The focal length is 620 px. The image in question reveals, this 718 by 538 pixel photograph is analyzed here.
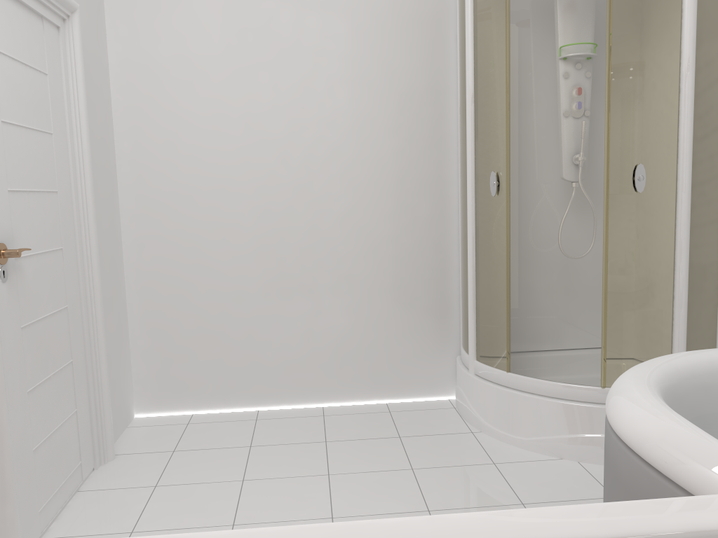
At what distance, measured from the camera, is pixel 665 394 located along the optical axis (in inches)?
55.9

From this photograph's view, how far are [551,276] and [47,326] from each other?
7.75 ft

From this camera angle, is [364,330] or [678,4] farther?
[364,330]

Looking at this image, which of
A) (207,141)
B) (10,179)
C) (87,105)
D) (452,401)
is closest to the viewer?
(10,179)

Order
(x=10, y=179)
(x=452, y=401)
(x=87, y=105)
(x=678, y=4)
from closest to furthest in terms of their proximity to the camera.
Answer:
(x=10, y=179)
(x=678, y=4)
(x=87, y=105)
(x=452, y=401)

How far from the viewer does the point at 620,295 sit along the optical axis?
2.39 meters

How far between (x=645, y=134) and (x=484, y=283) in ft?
2.92

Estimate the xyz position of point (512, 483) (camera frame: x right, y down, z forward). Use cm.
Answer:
(58, 80, 233)

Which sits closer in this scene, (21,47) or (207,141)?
(21,47)

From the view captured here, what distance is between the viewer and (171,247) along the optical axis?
309cm

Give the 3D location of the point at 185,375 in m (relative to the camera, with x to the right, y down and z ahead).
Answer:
(-0.89, 0.55, 3.17)

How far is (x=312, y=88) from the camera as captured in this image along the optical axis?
3062 millimetres

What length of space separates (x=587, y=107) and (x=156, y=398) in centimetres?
257

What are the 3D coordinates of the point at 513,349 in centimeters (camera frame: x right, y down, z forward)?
(82, 43, 328)

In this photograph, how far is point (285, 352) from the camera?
3.20 meters

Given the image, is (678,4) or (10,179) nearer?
(10,179)

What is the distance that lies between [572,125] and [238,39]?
65.4 inches

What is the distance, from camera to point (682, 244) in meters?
2.34

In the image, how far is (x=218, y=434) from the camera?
2900 millimetres

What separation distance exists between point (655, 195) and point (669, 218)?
0.35 feet

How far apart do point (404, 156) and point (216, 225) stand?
1005 mm

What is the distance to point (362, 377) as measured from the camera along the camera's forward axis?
128 inches

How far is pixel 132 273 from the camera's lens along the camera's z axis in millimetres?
3092
